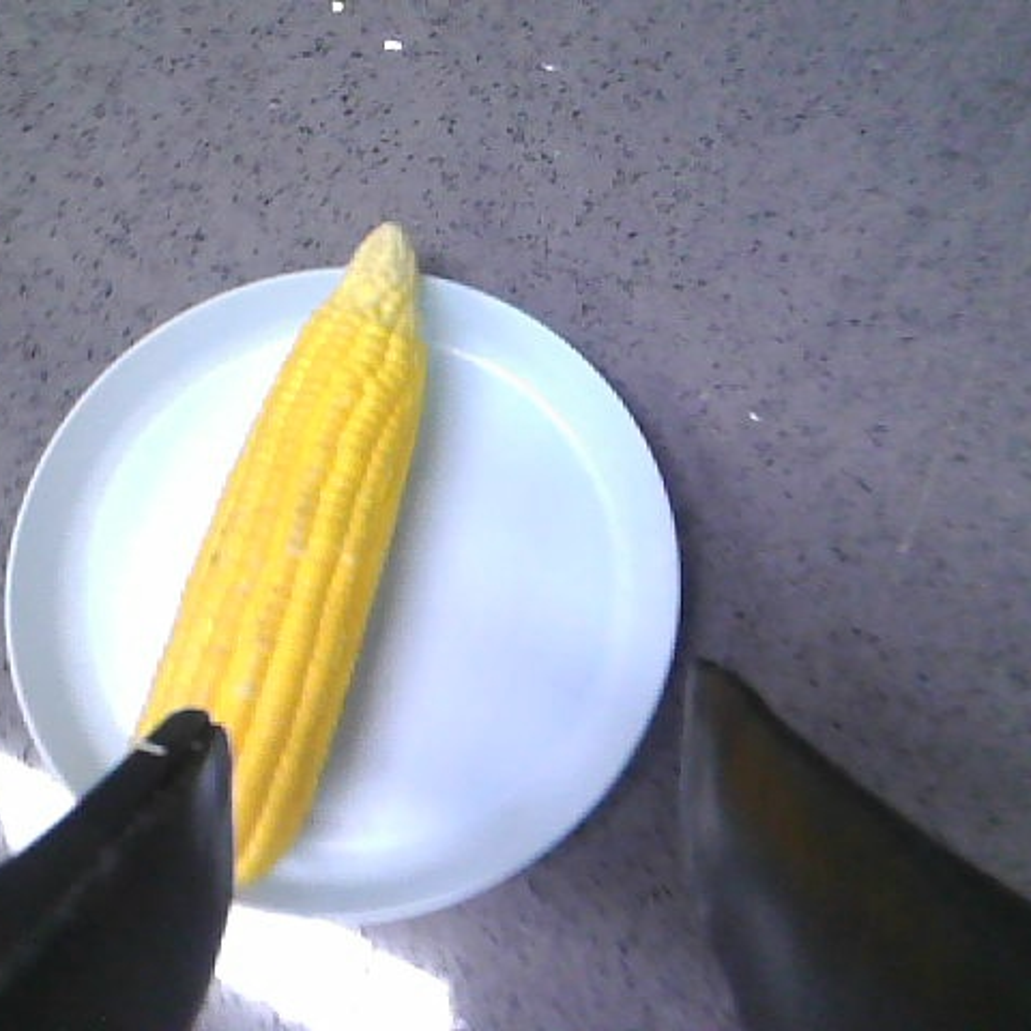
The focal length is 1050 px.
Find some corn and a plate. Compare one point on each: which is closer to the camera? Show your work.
Corn: pixel (265, 643), depth ≈ 25.2 cm
Plate: pixel (518, 654), depth ≈ 29.9 cm
Compare the depths: 25.2 < 29.9
Closer to the camera: corn
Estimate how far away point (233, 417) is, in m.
0.318
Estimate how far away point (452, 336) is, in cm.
31.5
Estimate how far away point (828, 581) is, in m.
0.303
